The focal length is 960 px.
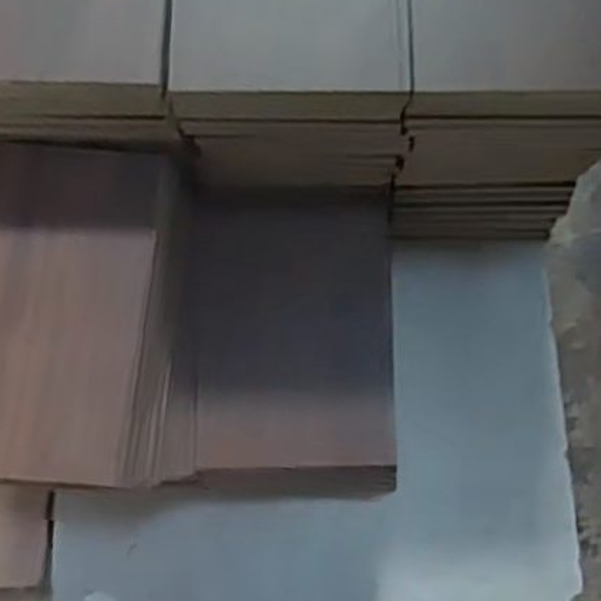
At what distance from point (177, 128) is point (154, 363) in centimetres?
22.3

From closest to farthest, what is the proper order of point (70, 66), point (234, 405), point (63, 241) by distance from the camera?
point (70, 66) → point (63, 241) → point (234, 405)

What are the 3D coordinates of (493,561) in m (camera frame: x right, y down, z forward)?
(0.220, 0.298, 1.106)

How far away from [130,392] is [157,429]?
7.4cm

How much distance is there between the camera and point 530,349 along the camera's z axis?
1.170m

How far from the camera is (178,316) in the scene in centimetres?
99.4

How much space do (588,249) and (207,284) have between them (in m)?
0.615

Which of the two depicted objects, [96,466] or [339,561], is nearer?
[96,466]

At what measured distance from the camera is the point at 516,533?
1.108m

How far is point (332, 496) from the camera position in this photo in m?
1.136

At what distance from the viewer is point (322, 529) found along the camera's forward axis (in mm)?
1141

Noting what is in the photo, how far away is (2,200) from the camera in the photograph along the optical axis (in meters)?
0.906

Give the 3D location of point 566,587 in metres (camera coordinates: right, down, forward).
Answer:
(0.304, 0.328, 1.109)

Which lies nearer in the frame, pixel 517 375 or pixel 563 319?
pixel 517 375

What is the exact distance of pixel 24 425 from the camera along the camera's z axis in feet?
2.857

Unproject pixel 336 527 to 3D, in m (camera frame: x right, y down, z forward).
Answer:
(0.043, 0.266, 1.138)

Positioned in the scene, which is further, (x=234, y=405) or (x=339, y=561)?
(x=339, y=561)

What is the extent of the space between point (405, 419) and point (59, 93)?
1.813 feet

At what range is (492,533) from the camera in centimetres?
110.5

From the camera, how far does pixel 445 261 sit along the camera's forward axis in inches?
47.19

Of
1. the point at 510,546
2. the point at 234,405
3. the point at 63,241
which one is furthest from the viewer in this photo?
the point at 510,546

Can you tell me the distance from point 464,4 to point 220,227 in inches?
13.46

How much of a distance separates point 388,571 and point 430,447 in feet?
0.496
